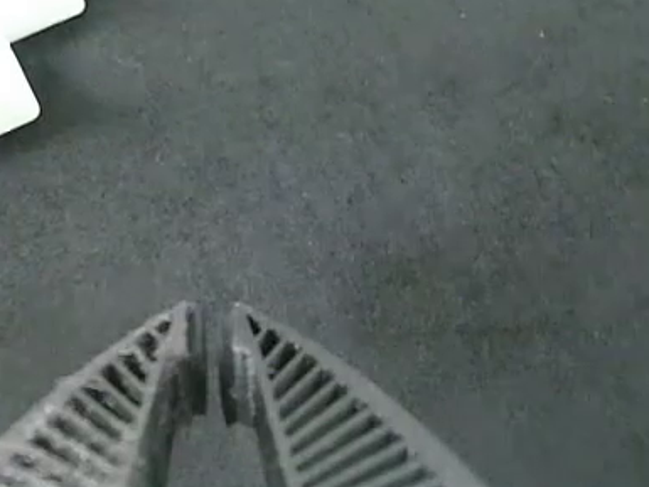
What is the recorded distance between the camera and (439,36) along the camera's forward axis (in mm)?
235

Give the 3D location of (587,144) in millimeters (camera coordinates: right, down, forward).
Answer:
(74, -28, 222)

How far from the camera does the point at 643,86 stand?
0.751ft

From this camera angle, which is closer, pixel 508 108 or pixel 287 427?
pixel 287 427

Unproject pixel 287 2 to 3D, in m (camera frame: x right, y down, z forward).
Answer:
(-0.012, -0.076, 0.240)

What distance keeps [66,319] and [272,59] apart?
98 millimetres

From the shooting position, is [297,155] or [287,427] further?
[297,155]

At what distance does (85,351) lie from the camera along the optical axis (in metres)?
0.198

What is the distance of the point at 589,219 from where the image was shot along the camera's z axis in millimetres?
213

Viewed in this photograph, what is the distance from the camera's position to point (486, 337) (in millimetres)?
201

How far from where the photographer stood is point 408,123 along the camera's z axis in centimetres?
22.4

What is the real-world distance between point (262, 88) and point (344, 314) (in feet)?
0.242

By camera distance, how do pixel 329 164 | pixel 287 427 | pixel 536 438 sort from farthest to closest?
pixel 329 164 > pixel 536 438 > pixel 287 427

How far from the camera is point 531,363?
0.198 metres

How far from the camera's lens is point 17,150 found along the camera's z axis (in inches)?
8.62

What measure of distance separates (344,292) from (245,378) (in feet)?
0.284

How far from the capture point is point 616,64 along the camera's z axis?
231mm

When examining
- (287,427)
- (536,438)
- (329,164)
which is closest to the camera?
(287,427)

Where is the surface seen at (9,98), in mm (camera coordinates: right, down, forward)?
(-89, -41, 210)

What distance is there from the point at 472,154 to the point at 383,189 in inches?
1.09

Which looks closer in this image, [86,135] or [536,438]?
[536,438]

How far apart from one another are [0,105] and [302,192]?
89 mm

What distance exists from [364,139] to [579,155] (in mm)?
60
